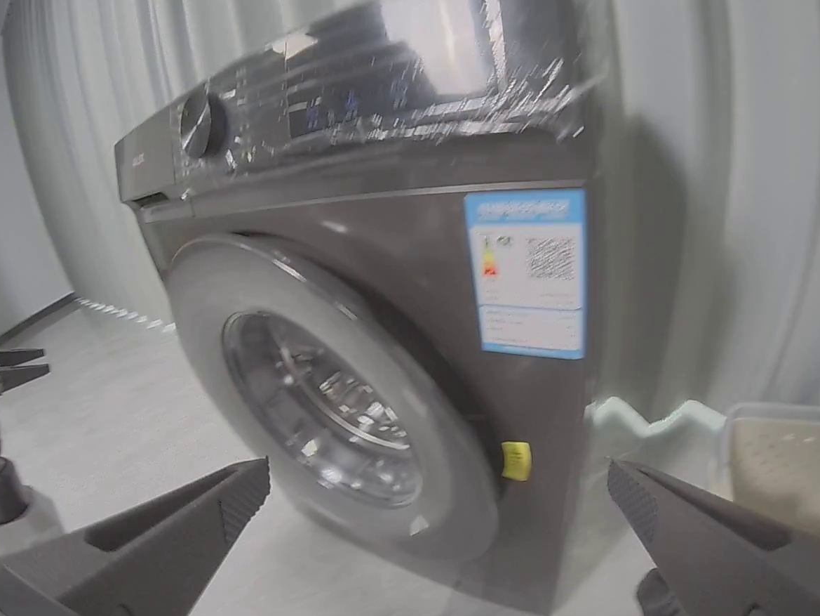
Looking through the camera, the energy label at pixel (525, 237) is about 0.20 m away.
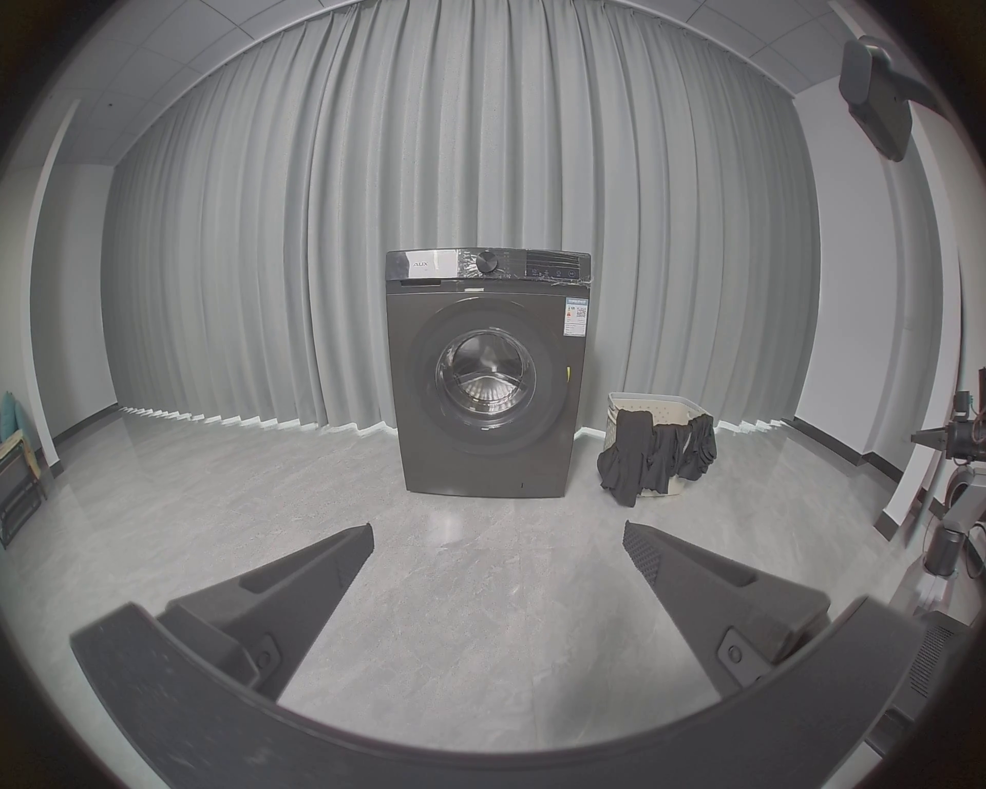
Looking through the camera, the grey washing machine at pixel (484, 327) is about 0.75 m away.
